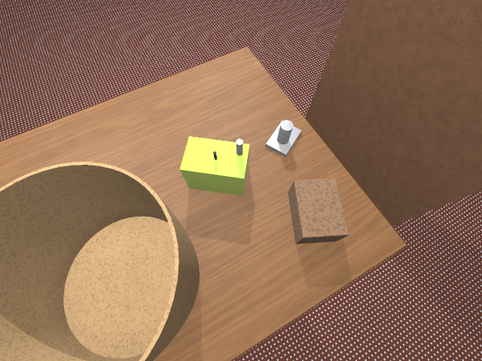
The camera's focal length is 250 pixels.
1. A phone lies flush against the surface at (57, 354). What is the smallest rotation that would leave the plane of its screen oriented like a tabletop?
85°.
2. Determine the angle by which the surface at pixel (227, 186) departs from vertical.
0°.
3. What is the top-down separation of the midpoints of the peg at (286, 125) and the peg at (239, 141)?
103mm.
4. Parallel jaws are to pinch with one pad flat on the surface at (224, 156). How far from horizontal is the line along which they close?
90°.
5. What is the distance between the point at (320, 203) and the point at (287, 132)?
134mm.
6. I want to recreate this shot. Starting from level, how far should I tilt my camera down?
66°.
